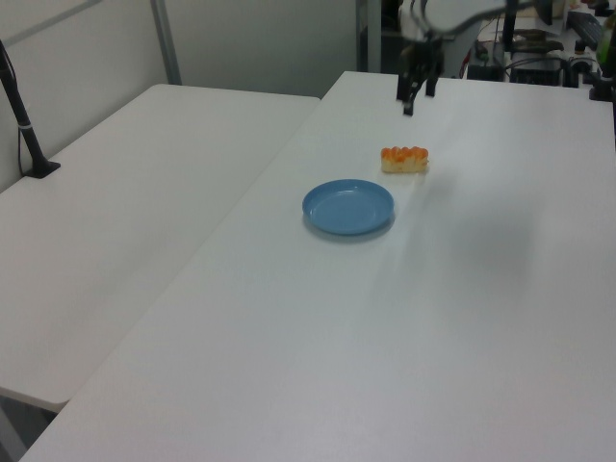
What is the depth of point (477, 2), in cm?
95.0
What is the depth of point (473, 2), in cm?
95.3
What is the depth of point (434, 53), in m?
1.165
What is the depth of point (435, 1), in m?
0.976
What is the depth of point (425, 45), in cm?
114.8
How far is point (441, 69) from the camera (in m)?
1.272
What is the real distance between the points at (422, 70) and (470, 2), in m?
0.255
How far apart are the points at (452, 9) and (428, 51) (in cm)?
19.0
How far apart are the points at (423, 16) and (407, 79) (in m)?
0.177
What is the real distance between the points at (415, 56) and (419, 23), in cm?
7.2
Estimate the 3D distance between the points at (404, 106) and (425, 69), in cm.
8.5
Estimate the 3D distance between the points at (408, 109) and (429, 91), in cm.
10.1
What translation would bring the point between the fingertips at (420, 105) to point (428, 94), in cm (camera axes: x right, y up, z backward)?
2.4, 2.8, -2.3
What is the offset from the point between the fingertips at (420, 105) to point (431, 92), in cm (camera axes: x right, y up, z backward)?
2.8, 3.1, -1.5
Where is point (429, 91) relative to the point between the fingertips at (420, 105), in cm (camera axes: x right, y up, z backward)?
2.4, 3.3, -1.7
